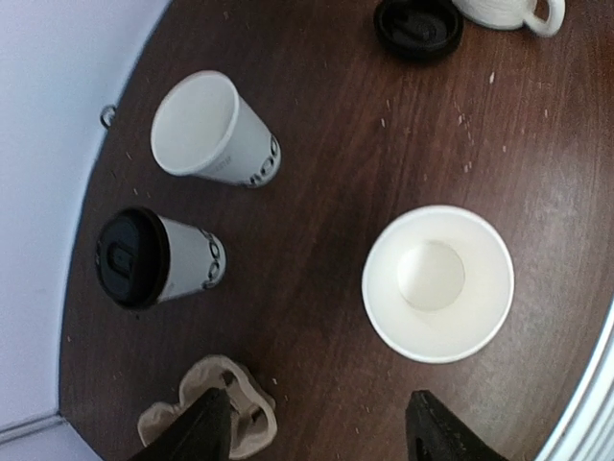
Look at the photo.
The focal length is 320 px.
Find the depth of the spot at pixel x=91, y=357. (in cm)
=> The camera is 41.5 cm from the spot at pixel x=91, y=357.
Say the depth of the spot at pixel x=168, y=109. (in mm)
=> Roughly 246 mm.
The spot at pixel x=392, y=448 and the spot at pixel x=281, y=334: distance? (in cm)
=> approx 16.3 cm
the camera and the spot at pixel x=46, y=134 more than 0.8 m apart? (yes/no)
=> no
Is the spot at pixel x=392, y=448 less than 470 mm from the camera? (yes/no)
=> yes
